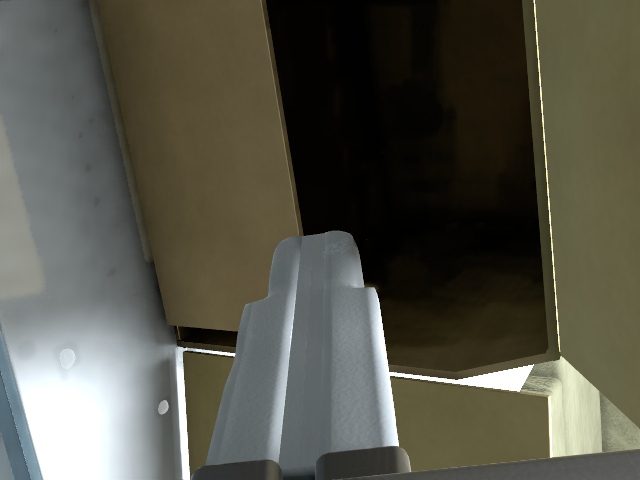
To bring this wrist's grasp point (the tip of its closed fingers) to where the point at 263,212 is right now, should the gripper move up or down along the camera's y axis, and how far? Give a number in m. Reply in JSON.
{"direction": "up", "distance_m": 0.023}

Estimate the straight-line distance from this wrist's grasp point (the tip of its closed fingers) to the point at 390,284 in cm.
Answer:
21.7

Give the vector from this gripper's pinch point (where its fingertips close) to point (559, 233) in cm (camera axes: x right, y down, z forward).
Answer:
(7.8, -1.3, 3.9)

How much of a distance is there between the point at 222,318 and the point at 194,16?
0.139 m

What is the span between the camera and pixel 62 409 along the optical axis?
0.872ft

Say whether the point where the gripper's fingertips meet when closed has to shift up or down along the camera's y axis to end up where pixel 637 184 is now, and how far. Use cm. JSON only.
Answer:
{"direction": "up", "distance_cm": 2.4}

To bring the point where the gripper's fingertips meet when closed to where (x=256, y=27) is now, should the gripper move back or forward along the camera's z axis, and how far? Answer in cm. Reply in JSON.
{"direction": "forward", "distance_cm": 8.2}

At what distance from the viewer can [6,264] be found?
0.246 meters

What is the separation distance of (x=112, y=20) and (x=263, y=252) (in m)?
0.131

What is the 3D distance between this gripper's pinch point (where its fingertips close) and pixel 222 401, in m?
0.062

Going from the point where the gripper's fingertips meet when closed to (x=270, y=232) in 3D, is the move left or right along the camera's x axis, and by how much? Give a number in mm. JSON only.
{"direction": "left", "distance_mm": 23}

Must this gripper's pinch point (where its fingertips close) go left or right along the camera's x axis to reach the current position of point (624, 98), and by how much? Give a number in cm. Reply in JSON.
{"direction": "right", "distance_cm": 7.3}

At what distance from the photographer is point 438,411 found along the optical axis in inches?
9.38

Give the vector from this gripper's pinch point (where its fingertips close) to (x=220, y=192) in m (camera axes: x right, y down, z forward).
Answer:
(-0.046, -0.032, 0.115)

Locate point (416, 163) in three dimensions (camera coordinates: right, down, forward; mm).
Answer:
(84, -67, 511)

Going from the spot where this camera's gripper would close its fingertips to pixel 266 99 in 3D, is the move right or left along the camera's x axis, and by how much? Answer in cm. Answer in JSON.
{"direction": "left", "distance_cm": 2.3}

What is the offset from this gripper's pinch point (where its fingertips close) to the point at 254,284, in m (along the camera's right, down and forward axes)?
(-0.031, 0.010, 0.118)

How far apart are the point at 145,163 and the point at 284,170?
0.275ft

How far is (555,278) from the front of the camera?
20.2 centimetres

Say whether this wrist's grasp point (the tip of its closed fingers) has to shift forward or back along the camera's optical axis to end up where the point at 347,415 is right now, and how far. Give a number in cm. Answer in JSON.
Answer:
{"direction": "back", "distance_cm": 6.7}
